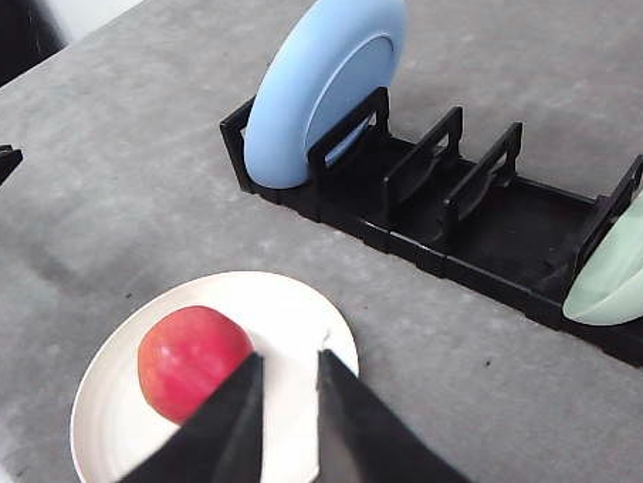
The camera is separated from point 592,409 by 41.1 centimetres.
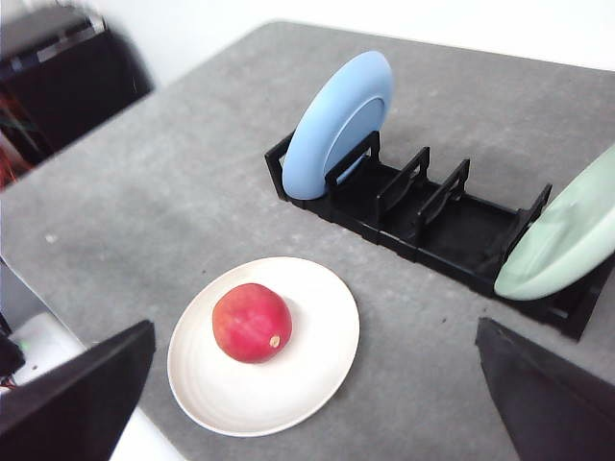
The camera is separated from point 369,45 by 89.9 centimetres.
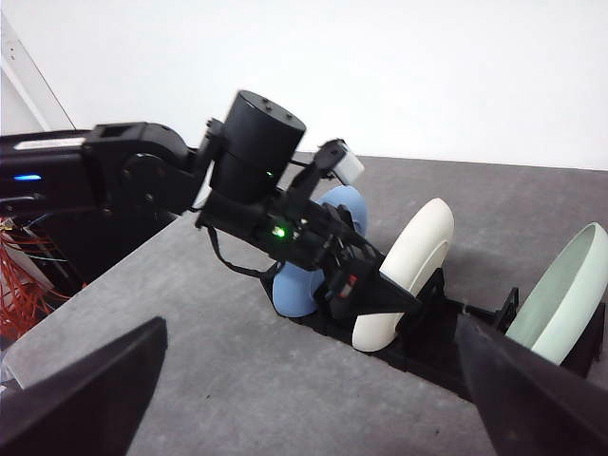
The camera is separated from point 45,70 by 184.9 centimetres.
